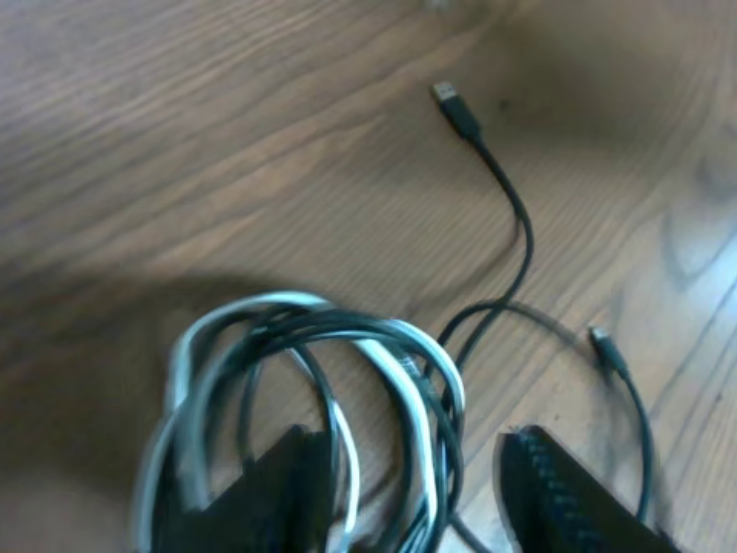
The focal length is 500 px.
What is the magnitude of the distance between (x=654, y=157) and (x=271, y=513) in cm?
38.8

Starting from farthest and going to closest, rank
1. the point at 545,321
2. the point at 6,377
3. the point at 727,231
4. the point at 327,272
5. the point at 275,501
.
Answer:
the point at 727,231, the point at 545,321, the point at 327,272, the point at 6,377, the point at 275,501

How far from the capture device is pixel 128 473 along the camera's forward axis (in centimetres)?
21.0

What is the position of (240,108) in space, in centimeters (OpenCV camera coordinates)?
(-7.1, -9.4, 28.5)

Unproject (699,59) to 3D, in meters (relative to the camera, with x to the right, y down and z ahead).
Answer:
(0.299, -0.197, 0.420)

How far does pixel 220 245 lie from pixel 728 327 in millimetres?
329

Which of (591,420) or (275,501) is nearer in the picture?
(275,501)

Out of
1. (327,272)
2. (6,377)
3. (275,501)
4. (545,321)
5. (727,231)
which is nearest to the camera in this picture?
(275,501)

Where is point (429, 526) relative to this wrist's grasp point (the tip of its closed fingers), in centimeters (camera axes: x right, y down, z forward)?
(1.8, 7.7, 12.4)

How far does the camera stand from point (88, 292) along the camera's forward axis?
9.13 inches

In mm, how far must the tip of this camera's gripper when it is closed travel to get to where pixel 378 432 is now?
149

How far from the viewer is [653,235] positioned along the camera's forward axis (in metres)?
0.329

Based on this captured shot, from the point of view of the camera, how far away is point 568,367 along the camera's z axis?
10.85 inches

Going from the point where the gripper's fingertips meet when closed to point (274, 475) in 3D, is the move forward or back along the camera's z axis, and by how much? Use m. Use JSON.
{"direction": "back", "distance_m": 0.020}

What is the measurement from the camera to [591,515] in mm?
60

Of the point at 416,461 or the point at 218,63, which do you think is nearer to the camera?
the point at 416,461

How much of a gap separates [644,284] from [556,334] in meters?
0.082

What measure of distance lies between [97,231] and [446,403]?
0.182m

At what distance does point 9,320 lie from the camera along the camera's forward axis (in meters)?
0.221

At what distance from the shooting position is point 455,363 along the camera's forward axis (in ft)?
0.850

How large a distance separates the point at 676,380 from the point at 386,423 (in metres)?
0.189

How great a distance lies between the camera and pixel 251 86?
29.2 cm

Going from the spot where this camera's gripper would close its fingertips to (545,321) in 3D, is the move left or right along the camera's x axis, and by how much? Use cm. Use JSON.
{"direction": "right", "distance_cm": 9.5}

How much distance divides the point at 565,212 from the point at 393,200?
118 mm

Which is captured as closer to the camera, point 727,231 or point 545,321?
point 545,321

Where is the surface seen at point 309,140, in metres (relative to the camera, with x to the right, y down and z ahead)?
(-0.033, -0.077, 0.288)

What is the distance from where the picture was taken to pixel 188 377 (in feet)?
0.741
